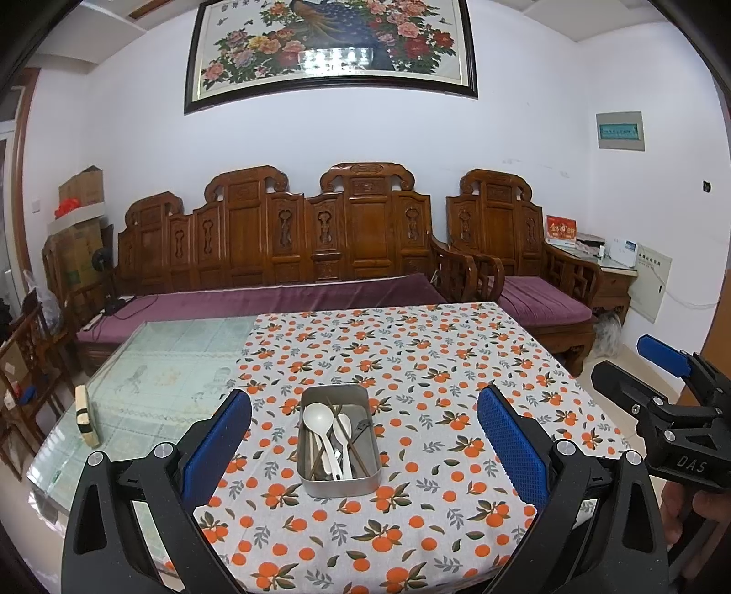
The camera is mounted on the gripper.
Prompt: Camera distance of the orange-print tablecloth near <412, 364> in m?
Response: 0.66

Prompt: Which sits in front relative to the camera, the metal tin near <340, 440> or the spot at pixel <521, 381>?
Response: metal tin near <340, 440>

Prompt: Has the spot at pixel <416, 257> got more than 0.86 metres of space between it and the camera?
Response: Yes.

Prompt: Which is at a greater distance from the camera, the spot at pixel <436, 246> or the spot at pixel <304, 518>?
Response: spot at pixel <436, 246>

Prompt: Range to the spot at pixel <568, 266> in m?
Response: 1.31

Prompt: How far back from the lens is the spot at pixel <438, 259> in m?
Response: 1.44

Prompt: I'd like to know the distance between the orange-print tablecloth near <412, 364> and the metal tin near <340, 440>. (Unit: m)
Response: 0.28

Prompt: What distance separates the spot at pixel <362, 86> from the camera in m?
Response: 1.23

